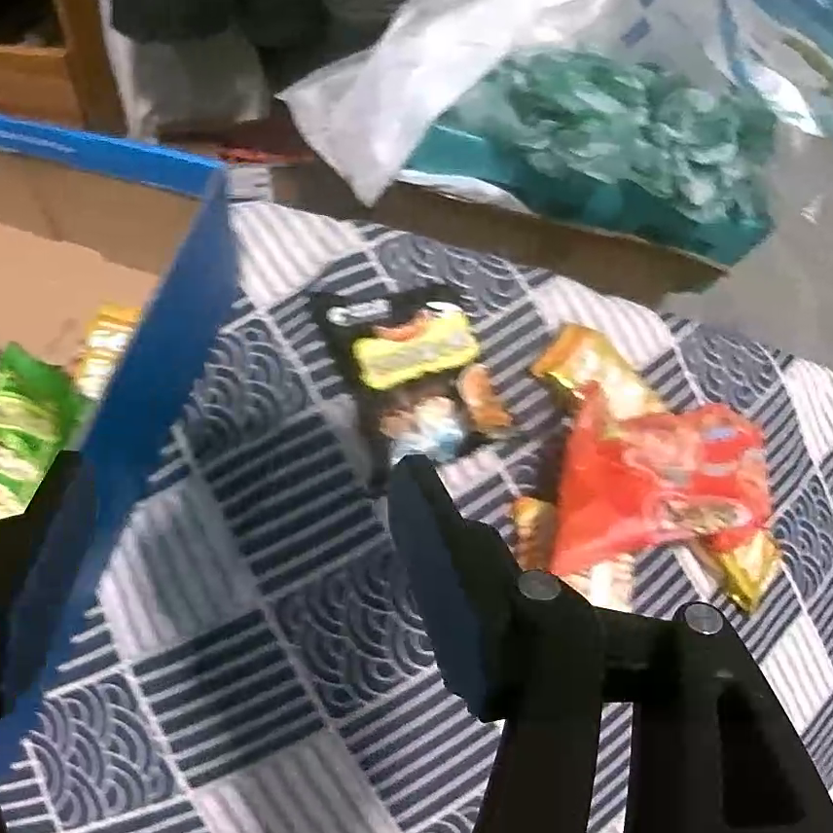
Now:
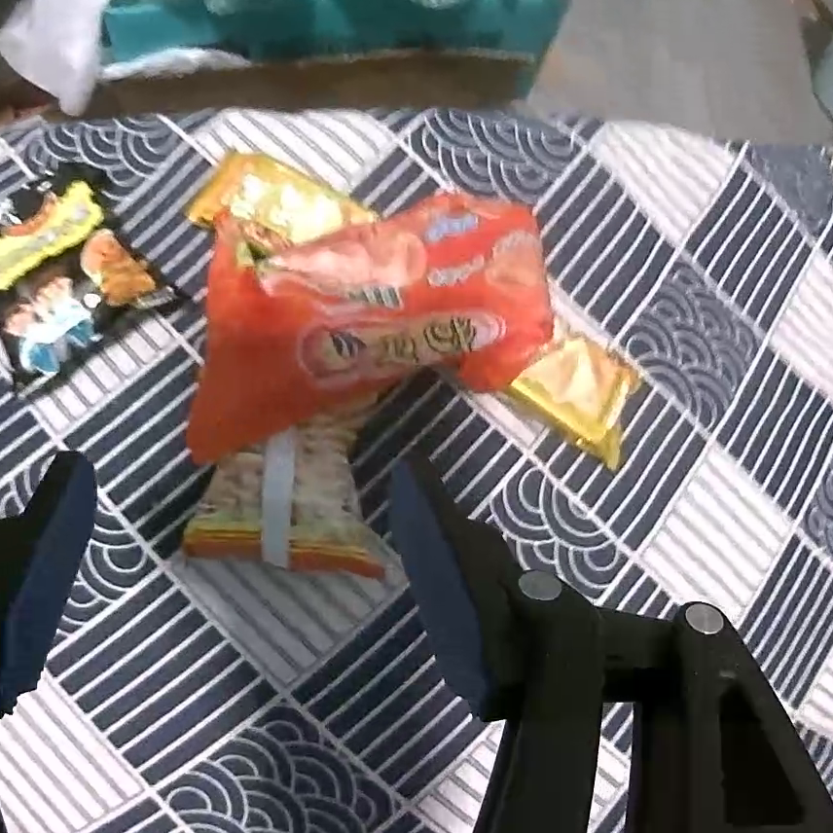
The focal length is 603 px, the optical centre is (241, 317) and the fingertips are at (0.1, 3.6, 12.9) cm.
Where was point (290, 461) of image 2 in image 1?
[607, 586]
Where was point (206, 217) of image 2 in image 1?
[553, 374]
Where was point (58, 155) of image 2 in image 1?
[417, 269]
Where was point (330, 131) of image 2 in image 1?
[632, 321]
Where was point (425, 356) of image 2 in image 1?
[710, 528]
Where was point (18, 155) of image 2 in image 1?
[372, 252]
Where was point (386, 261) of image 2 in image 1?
[683, 450]
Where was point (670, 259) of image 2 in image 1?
[809, 472]
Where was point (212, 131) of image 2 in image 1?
[547, 293]
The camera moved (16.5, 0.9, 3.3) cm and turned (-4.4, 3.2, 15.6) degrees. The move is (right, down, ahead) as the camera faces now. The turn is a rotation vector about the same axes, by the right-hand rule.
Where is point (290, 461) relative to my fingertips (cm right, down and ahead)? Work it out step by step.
Same point in image 1: (607, 586)
Lens distortion: too large to triangulate
Estimated depth ~ 20.5 cm
Right of the camera = (x - centre x) * depth / focal length = (290 - 241) * 20.5 / 603 = 1.7 cm
Down from the camera = (y - centre y) * depth / focal length = (461 - 317) * 20.5 / 603 = 4.9 cm
Offset = (right, down, depth) - fingertips = (1.7, 4.9, 20.5) - (0.1, 3.6, 12.9) = (1.6, 1.3, 7.6) cm
Between the fingers? no
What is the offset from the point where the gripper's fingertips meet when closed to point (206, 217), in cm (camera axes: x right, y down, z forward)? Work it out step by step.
Same point in image 1: (553, 374)
Lens distortion: too large to triangulate
Estimated depth ~ 26.5 cm
Right of the camera = (x - centre x) * depth / focal length = (206 - 241) * 26.5 / 603 = -1.5 cm
Down from the camera = (y - centre y) * depth / focal length = (217 - 317) * 26.5 / 603 = -4.4 cm
Offset = (right, down, depth) - fingertips = (-1.5, -4.4, 26.5) - (0.1, 3.6, 12.9) = (-1.6, -8.0, 13.6) cm
Between the fingers? no
